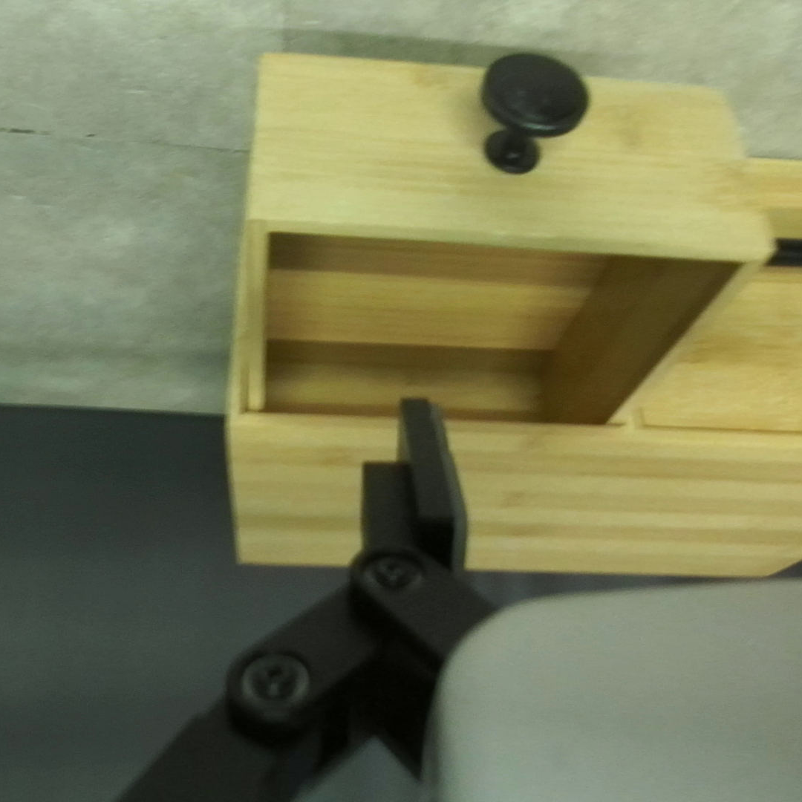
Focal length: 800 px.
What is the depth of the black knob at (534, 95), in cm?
22.6
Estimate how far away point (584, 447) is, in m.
0.35
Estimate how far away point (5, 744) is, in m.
0.59
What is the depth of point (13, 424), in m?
0.68
